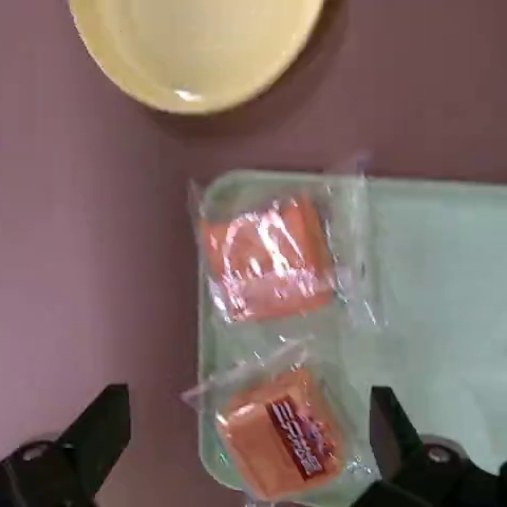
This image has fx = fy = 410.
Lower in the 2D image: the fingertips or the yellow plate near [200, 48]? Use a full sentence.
In the 2D image, the fingertips appear lower than the yellow plate near [200, 48].
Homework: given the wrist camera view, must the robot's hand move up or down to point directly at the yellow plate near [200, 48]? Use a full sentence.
Per the wrist feed, pointing the jaws at the yellow plate needs a move up.
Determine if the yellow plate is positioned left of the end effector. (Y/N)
Y.
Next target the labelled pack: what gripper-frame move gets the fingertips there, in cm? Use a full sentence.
To bring the fingertips to the labelled pack, the gripper must move 1cm to the right, 8cm down and 11cm forward.
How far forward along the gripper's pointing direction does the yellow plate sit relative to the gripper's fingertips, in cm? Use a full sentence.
The along-axis distance from the fingertips to the yellow plate works out to 16cm.
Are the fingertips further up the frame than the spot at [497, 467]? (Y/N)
Y.
